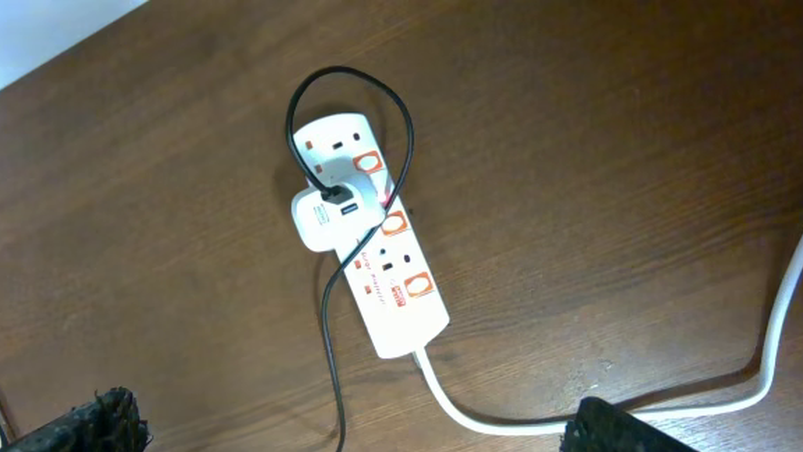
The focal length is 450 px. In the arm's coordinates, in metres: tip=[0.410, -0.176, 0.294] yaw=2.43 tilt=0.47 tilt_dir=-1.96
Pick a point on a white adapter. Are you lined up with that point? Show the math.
White adapter: pixel (389, 278)
Going straight down, the gripper lands at: (416, 299)
Offset right in the picture: about -0.023 m
Offset up in the picture: about 0.017 m
Picture right, in the arm's axes = (cos(yaw), sin(yaw)) = (cos(2.43), sin(2.43)) = (-0.757, 0.653)
Picture up, in the arm's axes = (-sin(yaw), cos(yaw)) = (-0.653, -0.757)
Move = offset right * picture right + offset up * picture up = -0.023 * (-0.757, 0.653) + 0.017 * (-0.653, -0.757) = (0.006, -0.028) m
Target = tip + move = (0.410, -0.176) + (0.006, -0.028) = (0.416, -0.204) m
Distance to move = sqrt(0.006^2 + (-0.028)^2) = 0.029 m
Lined up (within 0.02 m)? 0.029 >= 0.02, so no
